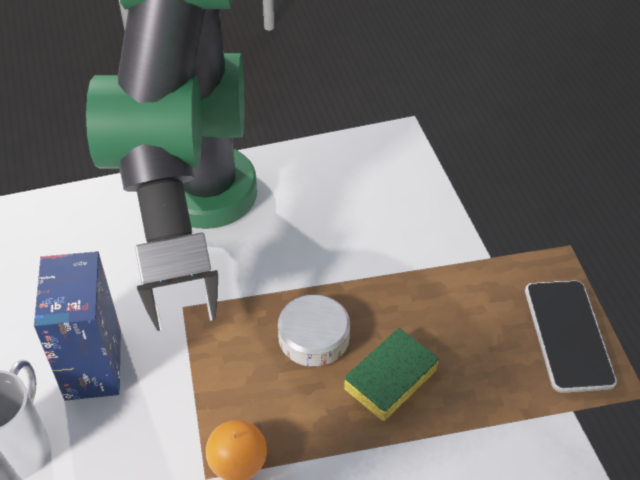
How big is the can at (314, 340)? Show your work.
True span ~ 8.7 cm
Opposite edges: (314, 295), (314, 366)
Span in the image = 366 - 295 = 71 px
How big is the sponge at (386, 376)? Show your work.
True span ~ 9.8 cm
Opposite edges: (361, 402), (419, 344)
Span in the image = sqrt((419 - 361)**2 + (402 - 344)**2) = 82 px
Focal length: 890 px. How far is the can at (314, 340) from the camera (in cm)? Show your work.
Distance = focal length * true span / span in the image = 890 * 8.7 / 71 = 109.1 cm
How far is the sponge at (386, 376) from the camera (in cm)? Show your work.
Distance = focal length * true span / span in the image = 890 * 9.8 / 82 = 106.4 cm
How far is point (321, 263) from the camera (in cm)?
115.0
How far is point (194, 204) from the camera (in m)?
1.167
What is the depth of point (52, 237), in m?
1.174
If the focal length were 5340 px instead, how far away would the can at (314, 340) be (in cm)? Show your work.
Distance = focal length * true span / span in the image = 5340 * 8.7 / 71 = 654.3 cm
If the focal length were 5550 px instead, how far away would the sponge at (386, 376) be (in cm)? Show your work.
Distance = focal length * true span / span in the image = 5550 * 9.8 / 82 = 663.3 cm
